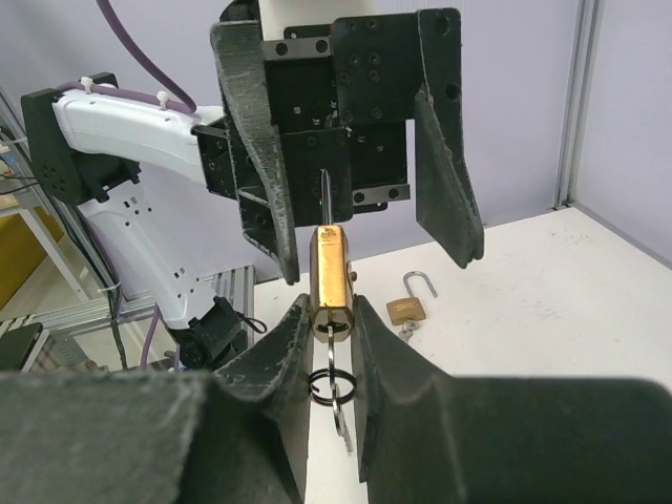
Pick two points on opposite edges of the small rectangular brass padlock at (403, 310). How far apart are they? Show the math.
Physical size ≈ 5.7 cm
Endpoints: (388, 314), (422, 307)
Size in the image = sqrt((422 - 388)^2 + (314 - 307)^2) = 35 px
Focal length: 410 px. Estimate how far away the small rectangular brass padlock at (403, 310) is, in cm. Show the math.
Depth = focal length * physical size / size in the image = 410 * 5.7 / 35 = 66.8 cm
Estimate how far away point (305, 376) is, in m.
0.090
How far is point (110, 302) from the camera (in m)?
0.839
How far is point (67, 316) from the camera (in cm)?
85.3
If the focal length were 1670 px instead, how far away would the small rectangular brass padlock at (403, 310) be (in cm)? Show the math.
Depth = focal length * physical size / size in the image = 1670 * 5.7 / 35 = 272.0 cm
